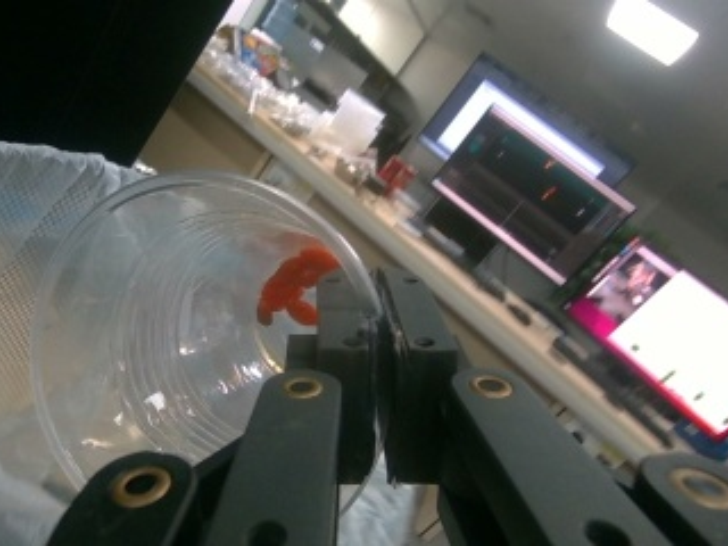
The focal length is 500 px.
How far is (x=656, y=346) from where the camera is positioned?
1.582 m

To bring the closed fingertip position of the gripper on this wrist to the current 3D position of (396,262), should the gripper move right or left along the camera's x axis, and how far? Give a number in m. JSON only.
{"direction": "right", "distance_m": 0.095}

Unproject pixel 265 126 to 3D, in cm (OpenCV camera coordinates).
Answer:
(-30.6, -45.3, 150.1)

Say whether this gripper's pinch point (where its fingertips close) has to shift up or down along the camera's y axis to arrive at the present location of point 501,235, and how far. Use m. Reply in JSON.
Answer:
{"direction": "up", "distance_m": 0.135}

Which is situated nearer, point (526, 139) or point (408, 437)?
point (408, 437)

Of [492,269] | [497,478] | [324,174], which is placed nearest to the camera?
[497,478]

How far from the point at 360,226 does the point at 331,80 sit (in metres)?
3.043

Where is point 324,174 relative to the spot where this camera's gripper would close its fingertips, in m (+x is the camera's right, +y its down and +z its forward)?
(-0.121, -0.305, 1.372)

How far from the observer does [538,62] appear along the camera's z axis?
3.761m

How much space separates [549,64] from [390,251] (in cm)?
298.1

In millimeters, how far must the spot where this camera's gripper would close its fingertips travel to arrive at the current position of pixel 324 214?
1416

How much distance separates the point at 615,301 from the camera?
161.5cm

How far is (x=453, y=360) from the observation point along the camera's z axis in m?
0.077

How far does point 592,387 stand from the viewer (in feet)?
4.784

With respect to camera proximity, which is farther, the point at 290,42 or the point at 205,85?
the point at 290,42

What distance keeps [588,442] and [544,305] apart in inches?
20.12

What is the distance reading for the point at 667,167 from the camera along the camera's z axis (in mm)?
3670

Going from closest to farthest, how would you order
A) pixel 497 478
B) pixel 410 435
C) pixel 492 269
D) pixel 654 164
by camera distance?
pixel 497 478 < pixel 410 435 < pixel 492 269 < pixel 654 164

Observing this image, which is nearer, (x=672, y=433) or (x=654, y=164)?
(x=672, y=433)

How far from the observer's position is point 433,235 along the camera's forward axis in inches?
66.42

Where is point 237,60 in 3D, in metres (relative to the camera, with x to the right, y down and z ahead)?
(-0.419, -0.704, 1.599)

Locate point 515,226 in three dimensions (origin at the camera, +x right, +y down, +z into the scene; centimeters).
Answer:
(50.4, -15.8, 171.7)

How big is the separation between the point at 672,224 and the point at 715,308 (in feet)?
8.608

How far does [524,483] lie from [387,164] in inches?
68.87

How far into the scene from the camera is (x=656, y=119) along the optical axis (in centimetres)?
358.5

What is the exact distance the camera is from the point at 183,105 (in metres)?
1.564

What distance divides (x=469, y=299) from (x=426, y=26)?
129.98 inches
